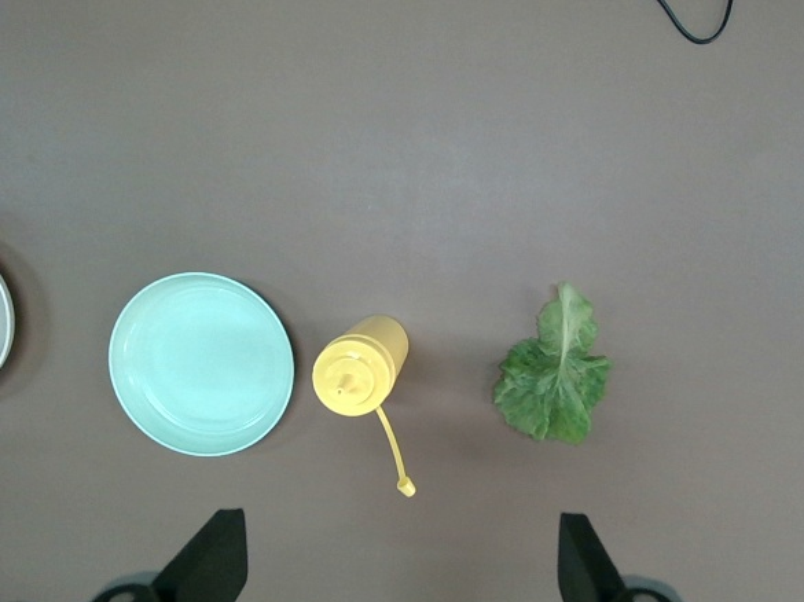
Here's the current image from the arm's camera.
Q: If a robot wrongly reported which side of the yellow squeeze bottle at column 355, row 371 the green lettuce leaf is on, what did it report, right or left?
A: Left
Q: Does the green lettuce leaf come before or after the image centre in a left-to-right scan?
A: After
